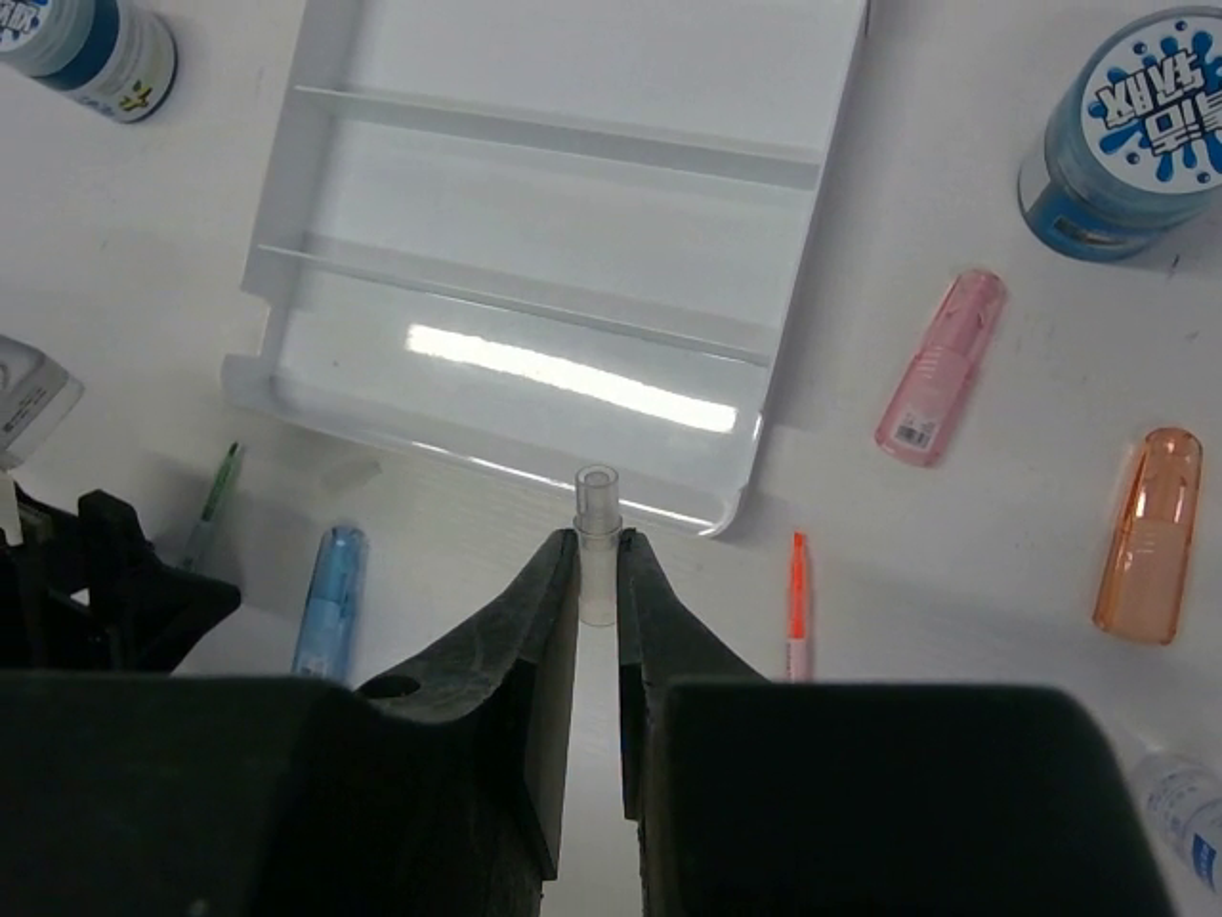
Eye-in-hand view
The longest measurement of the pink stick near (940,363) is around 0.086 meters.
The distance separating the orange pen near (797,602) and the orange stick near (1148,532) is roughly 0.138 meters.
Between the white four-compartment tray and the pink stick near (940,363), the nearer to the camera turns out to be the pink stick.
The width of the pink stick near (940,363) is 0.025 meters.
Measured in 3D, the distance from the white-blue tube near (1184,805) to the white four-compartment tray near (554,249) is 0.338 meters.
